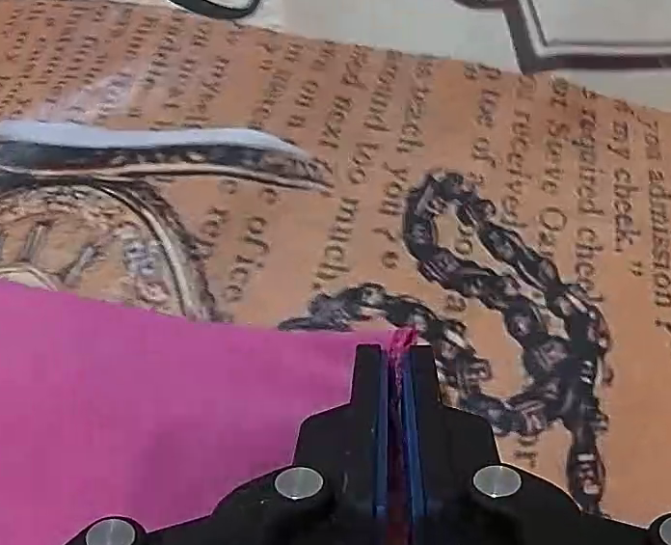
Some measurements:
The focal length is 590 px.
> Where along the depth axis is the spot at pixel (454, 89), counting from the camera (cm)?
17.6 cm
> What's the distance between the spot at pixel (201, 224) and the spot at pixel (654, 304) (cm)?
12.2 cm
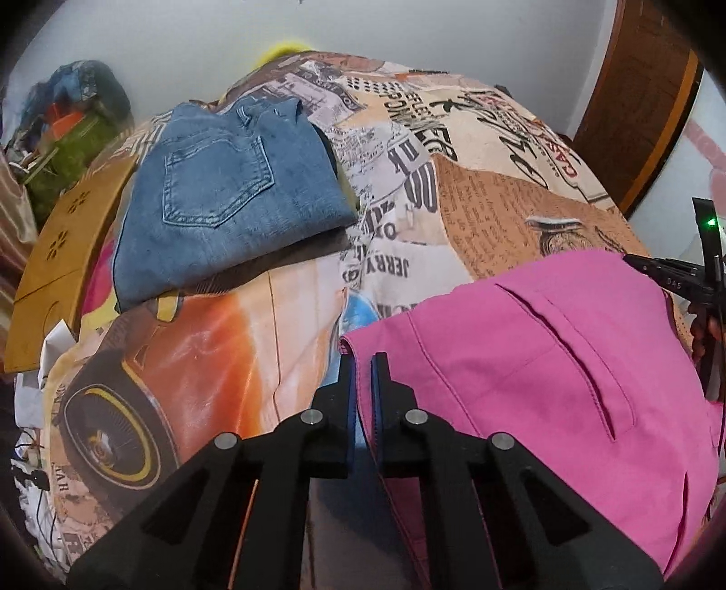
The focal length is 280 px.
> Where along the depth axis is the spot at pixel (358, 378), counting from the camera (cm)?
11.5 cm
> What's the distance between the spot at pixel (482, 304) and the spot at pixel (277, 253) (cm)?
15.8 cm
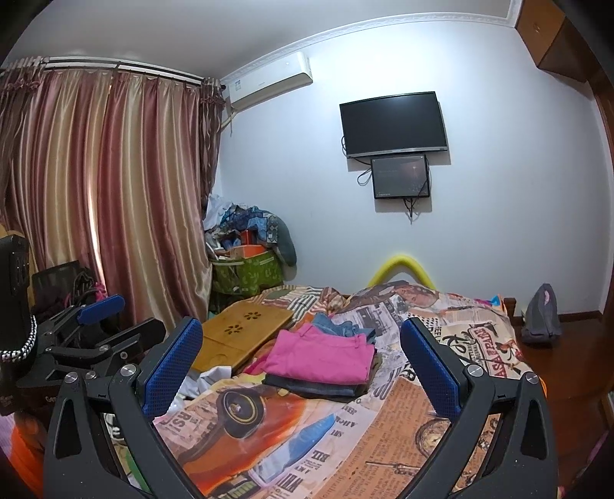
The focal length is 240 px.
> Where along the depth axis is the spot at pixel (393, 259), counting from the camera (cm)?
161.2 cm
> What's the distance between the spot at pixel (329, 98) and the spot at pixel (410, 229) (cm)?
118.5 cm
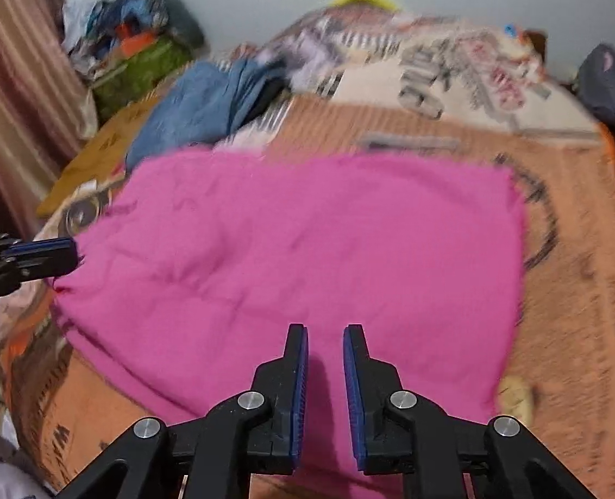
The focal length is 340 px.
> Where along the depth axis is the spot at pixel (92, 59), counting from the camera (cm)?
140.3 cm
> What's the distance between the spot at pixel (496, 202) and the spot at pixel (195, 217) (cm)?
21.4 cm
